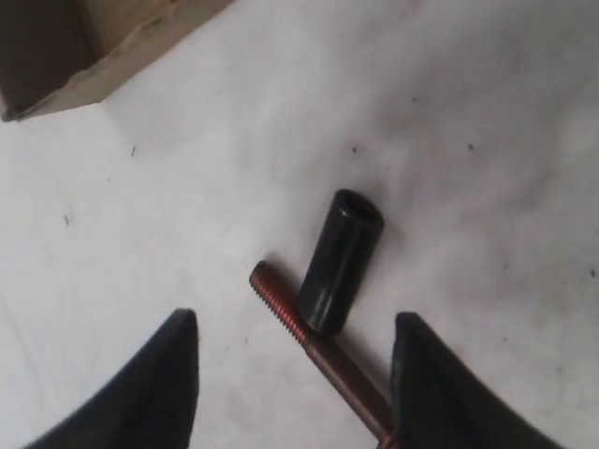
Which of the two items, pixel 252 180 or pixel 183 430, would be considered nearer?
pixel 183 430

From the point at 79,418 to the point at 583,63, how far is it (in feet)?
0.439

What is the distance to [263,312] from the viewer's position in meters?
0.186

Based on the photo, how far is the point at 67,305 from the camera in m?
0.226

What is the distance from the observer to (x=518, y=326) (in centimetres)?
14.8

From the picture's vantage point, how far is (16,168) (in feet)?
0.683

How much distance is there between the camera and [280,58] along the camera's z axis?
0.147 metres

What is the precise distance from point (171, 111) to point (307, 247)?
0.070 meters

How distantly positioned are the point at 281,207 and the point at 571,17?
10.1cm

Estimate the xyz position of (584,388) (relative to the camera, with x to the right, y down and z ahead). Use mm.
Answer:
(87, 58, 147)

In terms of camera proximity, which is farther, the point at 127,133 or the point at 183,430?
the point at 127,133

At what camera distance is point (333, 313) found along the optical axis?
0.158 meters

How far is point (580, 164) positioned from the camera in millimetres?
126

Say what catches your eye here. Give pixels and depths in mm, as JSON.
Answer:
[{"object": "copper-coloured bolt", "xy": [318, 352], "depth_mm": 166}, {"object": "short black sleeve", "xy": [340, 262], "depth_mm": 150}]

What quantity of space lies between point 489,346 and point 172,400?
0.344ft

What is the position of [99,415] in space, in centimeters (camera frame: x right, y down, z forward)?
(-3.5, 3.6, 7.8)

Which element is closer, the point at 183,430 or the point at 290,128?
the point at 183,430

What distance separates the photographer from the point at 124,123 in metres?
0.181
